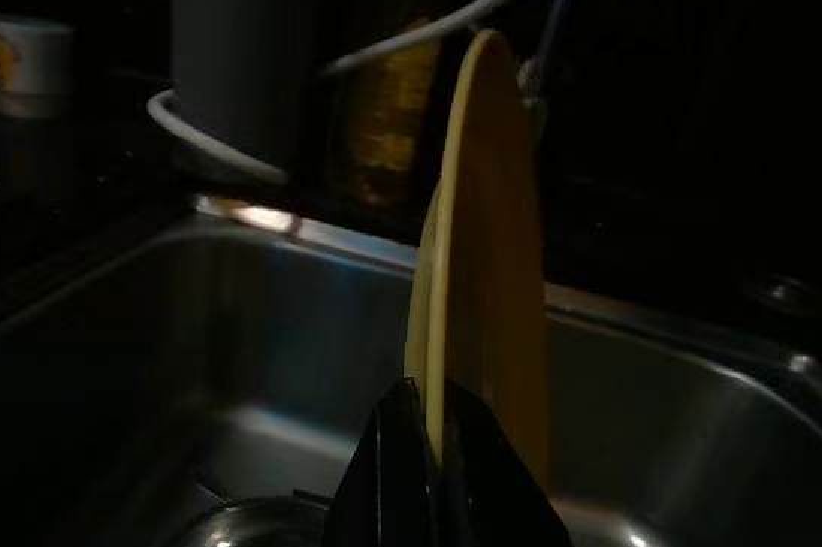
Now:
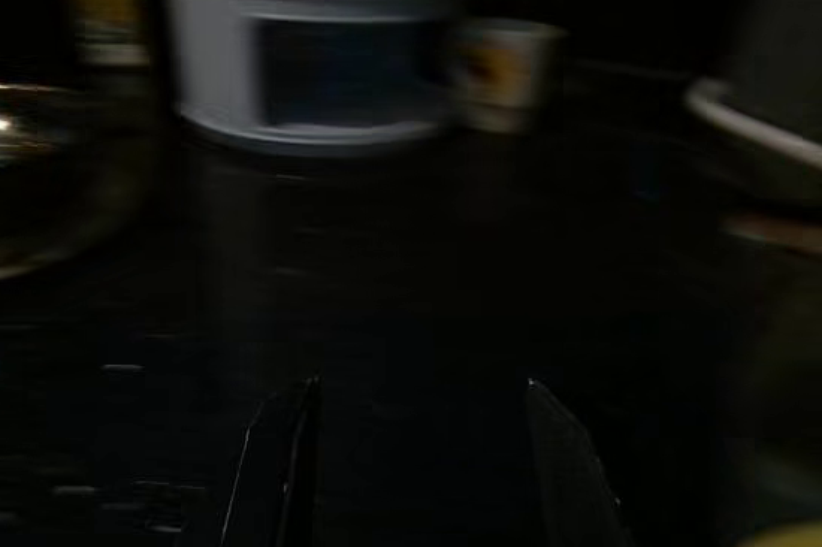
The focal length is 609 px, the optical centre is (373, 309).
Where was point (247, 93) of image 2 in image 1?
out of view
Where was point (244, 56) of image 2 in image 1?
out of view
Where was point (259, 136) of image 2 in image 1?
out of view
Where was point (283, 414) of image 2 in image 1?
on the gripper
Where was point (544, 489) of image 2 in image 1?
on the gripper
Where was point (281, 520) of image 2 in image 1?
on the gripper
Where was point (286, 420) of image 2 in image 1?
on the gripper
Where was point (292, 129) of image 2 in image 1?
out of view
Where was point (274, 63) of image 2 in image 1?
out of view
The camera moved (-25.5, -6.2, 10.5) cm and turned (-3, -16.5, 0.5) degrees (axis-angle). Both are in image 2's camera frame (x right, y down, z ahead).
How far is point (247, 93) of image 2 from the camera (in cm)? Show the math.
In image 1: out of view, so can't triangulate
Estimated depth ≈ 46.8 cm
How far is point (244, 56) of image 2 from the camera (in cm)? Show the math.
In image 1: out of view, so can't triangulate
Estimated depth ≈ 45.6 cm
